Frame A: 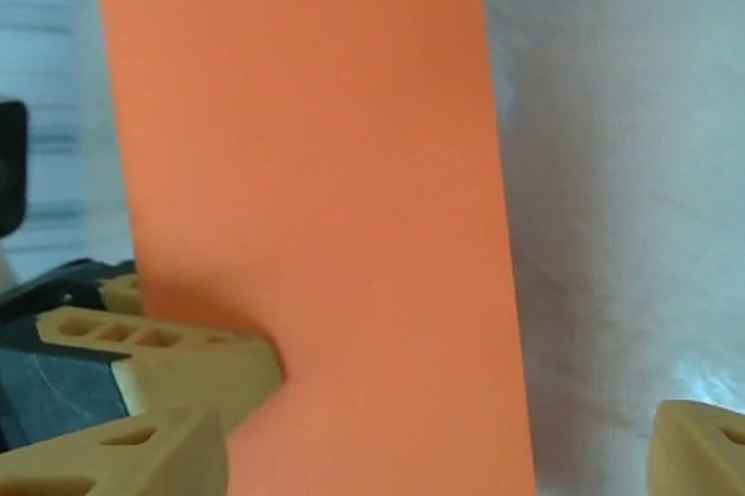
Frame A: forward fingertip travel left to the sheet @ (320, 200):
9 cm
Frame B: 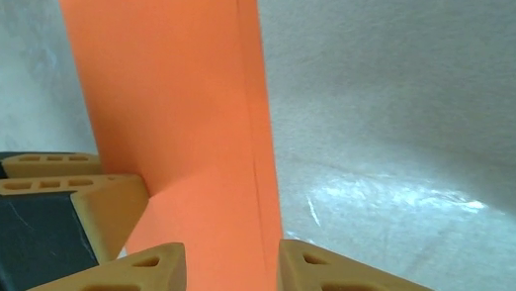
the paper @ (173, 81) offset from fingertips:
2 cm left; 2 cm up; 8 cm forward
